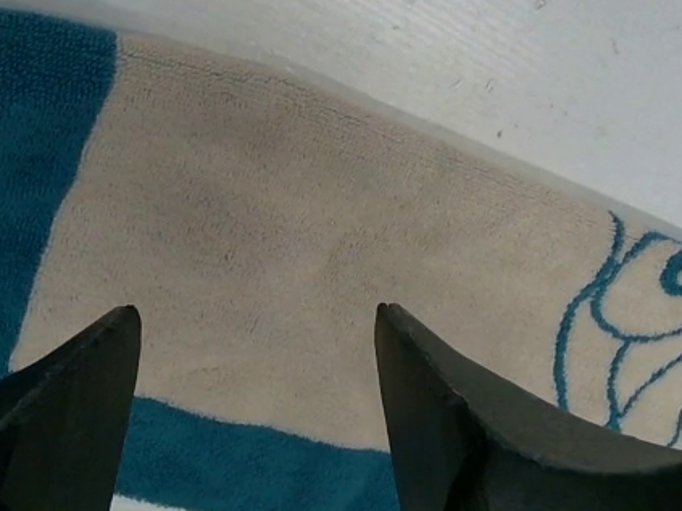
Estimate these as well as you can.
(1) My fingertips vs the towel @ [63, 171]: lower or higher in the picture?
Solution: The fingertips are lower in the picture.
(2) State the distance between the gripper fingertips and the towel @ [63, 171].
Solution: 82 millimeters, roughly.
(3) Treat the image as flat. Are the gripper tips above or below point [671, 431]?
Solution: The gripper tips appear above point [671, 431] in the image.
